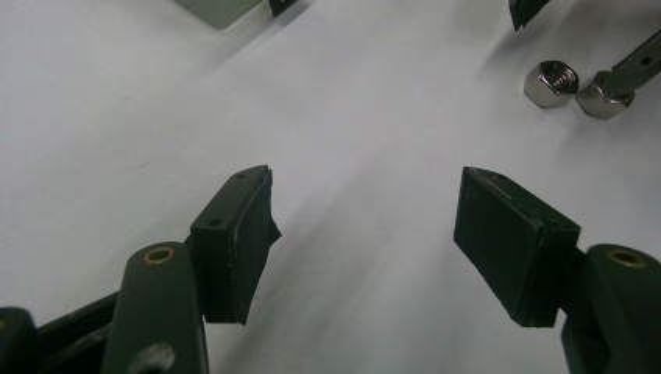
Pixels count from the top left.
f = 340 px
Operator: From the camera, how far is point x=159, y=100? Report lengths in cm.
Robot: 14.7
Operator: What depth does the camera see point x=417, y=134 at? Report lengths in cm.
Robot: 15.7
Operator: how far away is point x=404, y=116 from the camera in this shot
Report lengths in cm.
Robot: 16.0
